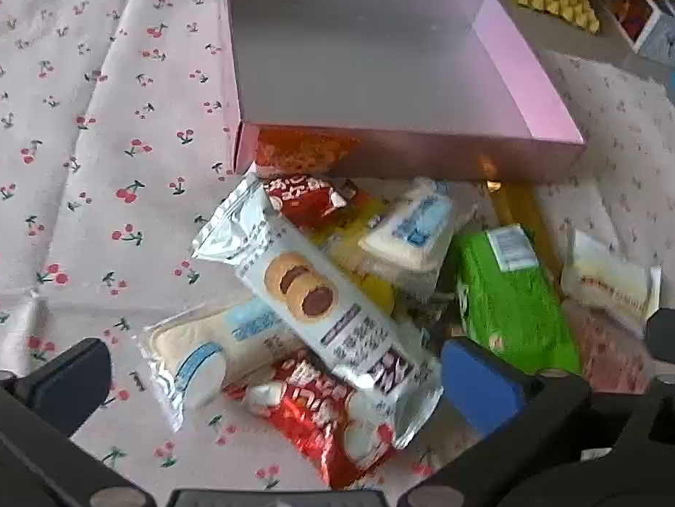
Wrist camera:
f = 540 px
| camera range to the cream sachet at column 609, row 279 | 0.316m |
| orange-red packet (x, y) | column 301, row 153 |
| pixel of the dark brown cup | no dark brown cup visible |
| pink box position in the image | column 425, row 153 |
